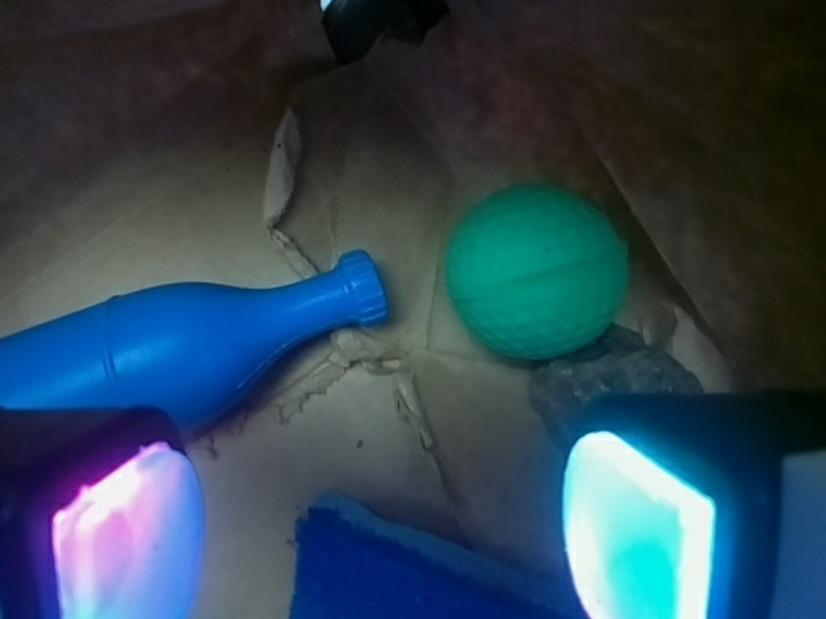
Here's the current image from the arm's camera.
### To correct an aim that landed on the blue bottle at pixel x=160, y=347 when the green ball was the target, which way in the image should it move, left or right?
right

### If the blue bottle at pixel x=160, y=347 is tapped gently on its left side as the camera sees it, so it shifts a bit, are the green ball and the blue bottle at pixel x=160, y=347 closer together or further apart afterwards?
closer together

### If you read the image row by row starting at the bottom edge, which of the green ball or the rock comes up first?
the rock

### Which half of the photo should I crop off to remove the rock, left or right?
right

